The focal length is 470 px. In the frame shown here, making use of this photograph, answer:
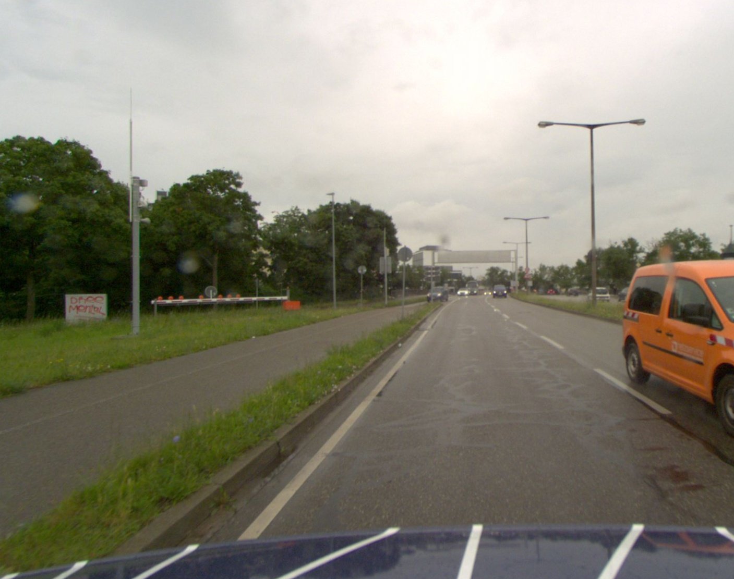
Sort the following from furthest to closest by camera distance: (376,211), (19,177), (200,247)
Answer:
1. (376,211)
2. (200,247)
3. (19,177)

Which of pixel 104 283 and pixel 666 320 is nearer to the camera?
pixel 666 320

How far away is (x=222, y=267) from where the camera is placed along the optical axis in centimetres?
5000

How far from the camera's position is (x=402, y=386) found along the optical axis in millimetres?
8157

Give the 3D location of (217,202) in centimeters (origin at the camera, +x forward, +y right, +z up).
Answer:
(4008, -1063, 660)

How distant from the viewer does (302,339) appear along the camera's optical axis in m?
15.1

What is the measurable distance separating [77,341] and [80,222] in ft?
74.3

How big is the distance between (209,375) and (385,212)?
54827 millimetres

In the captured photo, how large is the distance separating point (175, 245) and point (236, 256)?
23.2 feet

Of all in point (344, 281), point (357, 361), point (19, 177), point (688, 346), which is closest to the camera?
point (688, 346)

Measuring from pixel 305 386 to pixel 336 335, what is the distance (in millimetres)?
9088

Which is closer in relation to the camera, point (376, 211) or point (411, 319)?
point (411, 319)

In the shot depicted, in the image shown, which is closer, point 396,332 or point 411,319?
point 396,332

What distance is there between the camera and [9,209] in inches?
1336

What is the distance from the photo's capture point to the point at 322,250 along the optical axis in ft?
167

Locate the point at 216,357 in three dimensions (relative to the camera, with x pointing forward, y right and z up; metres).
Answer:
(11.64, -3.11, -1.51)

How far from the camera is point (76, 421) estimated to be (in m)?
6.63

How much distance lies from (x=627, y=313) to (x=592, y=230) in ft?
60.5

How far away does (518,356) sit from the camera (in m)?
10.6

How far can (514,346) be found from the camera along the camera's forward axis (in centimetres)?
1246

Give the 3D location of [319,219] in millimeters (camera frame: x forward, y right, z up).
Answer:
(54248, -4417, 7597)

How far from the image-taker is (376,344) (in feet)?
40.0

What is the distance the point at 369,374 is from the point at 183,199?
37659mm
